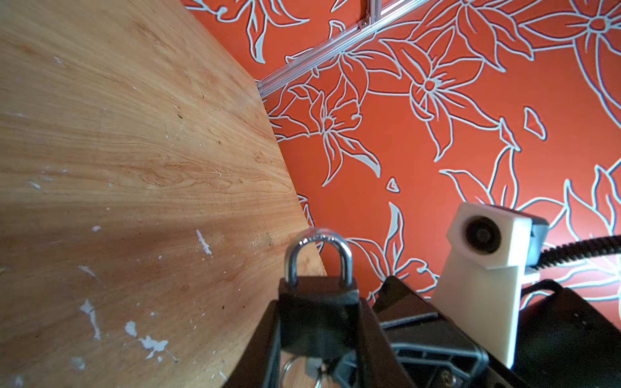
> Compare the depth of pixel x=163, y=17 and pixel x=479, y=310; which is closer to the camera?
Pixel x=479, y=310.
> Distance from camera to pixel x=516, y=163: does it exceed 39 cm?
Yep.
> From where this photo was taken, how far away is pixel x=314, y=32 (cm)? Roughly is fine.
About 62 cm.
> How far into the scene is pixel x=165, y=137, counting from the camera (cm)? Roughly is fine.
About 24 cm.
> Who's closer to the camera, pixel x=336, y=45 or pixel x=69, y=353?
Pixel x=69, y=353.
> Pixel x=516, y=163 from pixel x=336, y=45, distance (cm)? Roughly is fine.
About 58 cm.
